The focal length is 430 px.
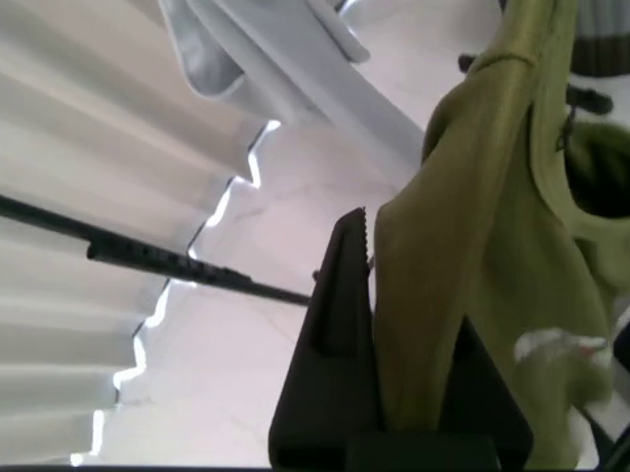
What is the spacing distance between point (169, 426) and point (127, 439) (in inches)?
8.35

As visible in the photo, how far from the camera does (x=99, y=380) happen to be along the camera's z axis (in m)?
1.545

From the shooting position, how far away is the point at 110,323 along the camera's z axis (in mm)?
1519

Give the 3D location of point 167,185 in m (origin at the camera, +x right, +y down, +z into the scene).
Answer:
(-0.467, -0.159, 1.379)

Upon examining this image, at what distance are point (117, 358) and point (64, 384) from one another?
17.3 centimetres

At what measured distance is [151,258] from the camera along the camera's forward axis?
59.7 cm

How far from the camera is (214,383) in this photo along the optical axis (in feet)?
4.492

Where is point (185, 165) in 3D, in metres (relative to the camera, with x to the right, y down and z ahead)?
(-0.410, -0.222, 1.382)

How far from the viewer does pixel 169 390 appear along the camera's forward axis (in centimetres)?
146.5

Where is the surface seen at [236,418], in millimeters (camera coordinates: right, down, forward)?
(-233, 555, 1288)

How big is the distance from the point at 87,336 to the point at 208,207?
1.962ft

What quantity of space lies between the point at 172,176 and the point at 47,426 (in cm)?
94.5

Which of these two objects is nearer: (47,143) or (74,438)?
(47,143)

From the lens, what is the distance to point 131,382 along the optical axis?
1.571 m

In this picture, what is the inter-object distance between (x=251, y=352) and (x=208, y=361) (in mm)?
182

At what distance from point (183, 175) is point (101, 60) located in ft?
1.370

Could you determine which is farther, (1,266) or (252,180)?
(252,180)

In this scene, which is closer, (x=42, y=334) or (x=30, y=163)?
(x=30, y=163)

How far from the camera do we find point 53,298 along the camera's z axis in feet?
4.324

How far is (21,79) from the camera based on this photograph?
38.73 inches

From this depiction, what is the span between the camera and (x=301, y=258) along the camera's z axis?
131.8 centimetres
